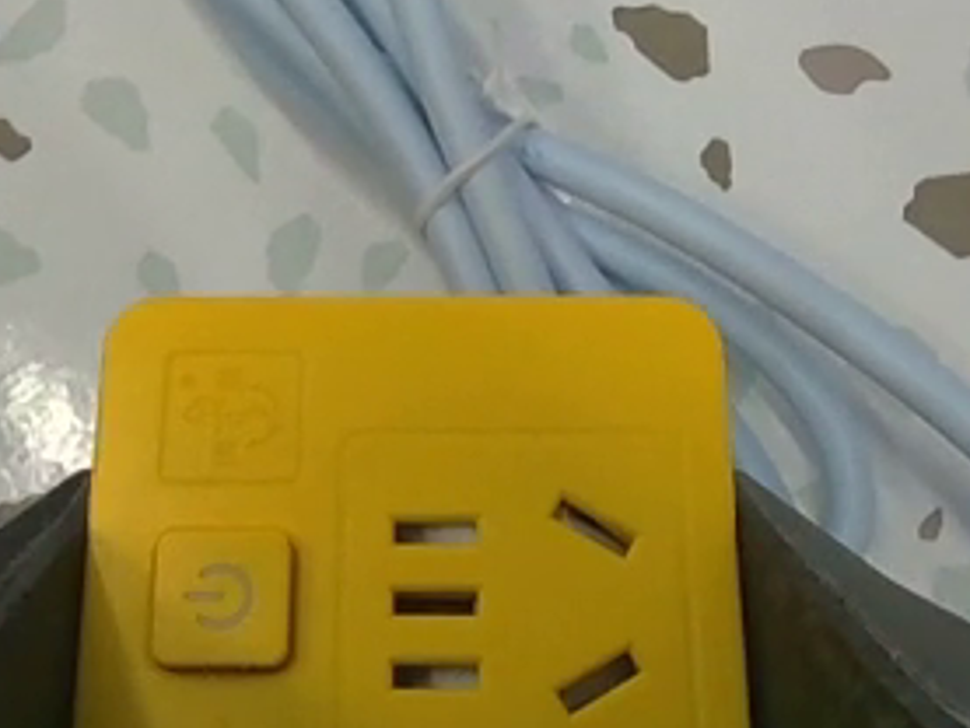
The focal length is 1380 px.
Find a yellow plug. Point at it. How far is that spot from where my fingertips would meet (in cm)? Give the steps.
Where the fingertips would meet: at (413, 506), depth ≈ 14.9 cm
Yellow plug: at (418, 705), depth ≈ 12.0 cm
Ahead = object depth - fingertip depth = 12.0 - 14.9 = -2.9 cm
Right of the fingertips ≈ 0.1 cm
Down from the fingertips ≈ 1.4 cm
Distance = sqrt(ahead^2 + right^2 + down^2) = sqrt((-2.9)^2 + 0.1^2 + 1.4^2) = 3.2 cm
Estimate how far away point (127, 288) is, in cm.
24.3
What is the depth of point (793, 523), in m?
0.124
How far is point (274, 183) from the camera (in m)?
0.242
